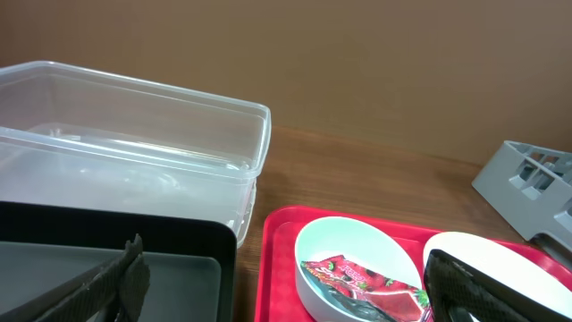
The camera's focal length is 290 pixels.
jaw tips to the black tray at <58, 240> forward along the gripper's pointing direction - 138 millimetres
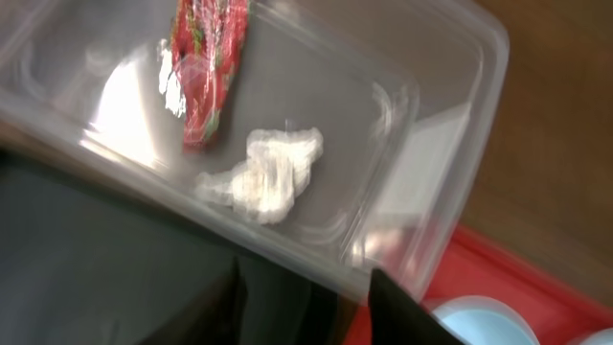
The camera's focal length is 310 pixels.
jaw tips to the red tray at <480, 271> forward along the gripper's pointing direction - 141 millimetres
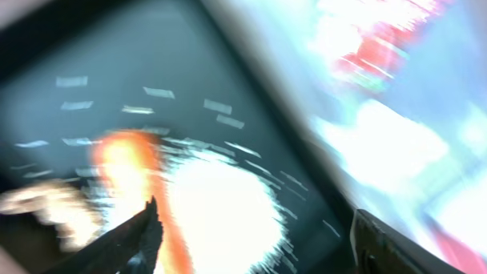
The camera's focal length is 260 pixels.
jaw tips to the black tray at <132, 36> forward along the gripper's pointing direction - 124 millimetres
